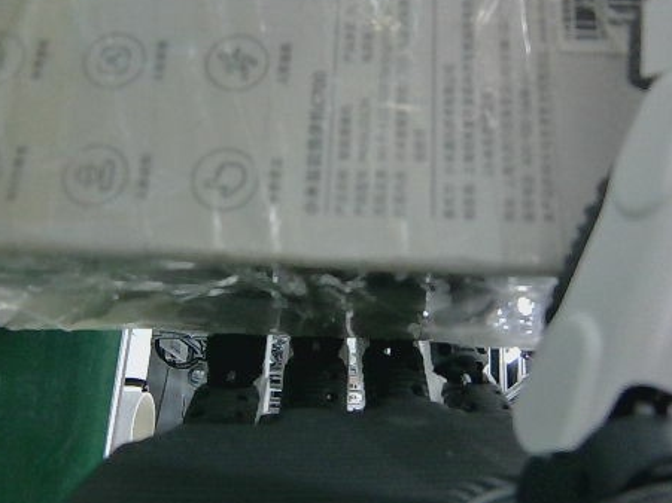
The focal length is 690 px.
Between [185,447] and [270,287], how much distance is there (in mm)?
30

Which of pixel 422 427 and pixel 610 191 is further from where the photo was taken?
pixel 422 427

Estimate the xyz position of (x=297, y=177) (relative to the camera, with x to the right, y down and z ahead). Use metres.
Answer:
(-0.006, -0.011, 0.099)

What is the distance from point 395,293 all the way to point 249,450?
35mm

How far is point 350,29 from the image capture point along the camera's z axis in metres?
0.103

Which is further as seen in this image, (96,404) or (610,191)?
(96,404)

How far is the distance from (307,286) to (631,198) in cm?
5.4

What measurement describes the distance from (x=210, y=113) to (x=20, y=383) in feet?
0.446

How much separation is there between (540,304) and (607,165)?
0.025m

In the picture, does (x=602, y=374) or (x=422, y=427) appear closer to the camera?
(x=602, y=374)

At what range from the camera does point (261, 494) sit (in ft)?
0.311

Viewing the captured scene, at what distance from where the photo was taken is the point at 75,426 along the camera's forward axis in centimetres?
23.6

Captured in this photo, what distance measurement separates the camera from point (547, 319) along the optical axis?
0.321 ft

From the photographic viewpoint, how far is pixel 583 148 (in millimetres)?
96

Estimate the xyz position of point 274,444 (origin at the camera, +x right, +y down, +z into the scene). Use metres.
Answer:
(-0.009, 0.030, 0.107)

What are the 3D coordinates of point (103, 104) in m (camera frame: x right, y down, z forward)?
(-0.035, -0.022, 0.103)

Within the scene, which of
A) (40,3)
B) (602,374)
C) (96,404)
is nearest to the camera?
(602,374)

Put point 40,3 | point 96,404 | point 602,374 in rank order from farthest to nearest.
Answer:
point 96,404 > point 40,3 > point 602,374

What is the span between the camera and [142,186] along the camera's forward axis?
0.326 ft

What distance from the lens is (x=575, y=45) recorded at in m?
0.100

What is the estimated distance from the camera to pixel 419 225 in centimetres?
9.7

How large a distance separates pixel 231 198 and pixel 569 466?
56mm

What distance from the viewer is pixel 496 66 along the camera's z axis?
100 millimetres
